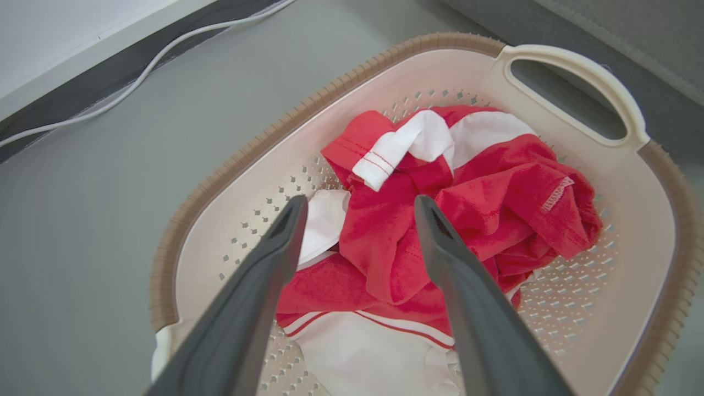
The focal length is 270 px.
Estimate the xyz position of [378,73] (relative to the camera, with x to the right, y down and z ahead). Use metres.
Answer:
(0.018, -0.080, 0.182)

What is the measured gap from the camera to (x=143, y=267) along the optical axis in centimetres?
25.4

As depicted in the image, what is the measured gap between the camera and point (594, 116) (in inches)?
11.98

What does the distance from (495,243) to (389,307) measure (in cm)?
8.8

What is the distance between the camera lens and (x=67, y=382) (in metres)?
0.212

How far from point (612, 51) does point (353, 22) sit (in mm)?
319

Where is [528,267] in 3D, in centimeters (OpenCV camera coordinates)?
(13.6, 5.9, 20.3)

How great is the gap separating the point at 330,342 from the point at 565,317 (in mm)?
170

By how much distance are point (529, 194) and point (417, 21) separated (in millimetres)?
349

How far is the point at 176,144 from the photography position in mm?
311

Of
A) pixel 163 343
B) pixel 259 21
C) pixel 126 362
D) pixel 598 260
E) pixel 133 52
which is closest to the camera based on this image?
pixel 163 343

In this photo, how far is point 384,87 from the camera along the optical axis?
19.3cm

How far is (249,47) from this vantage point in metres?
0.378

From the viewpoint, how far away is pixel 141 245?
0.263 metres

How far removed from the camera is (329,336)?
8.42 inches

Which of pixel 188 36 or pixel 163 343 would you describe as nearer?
pixel 163 343

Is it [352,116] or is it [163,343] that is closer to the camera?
[163,343]

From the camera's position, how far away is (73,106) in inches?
13.00

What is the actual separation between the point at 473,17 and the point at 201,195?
1.265ft

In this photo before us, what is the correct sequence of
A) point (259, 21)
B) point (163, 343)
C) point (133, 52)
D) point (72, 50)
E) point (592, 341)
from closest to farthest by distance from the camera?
point (163, 343) → point (592, 341) → point (72, 50) → point (133, 52) → point (259, 21)

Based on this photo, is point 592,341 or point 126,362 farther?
point 126,362

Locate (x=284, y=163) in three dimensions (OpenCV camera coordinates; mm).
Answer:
(-46, -19, 182)

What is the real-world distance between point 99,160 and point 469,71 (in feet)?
1.310
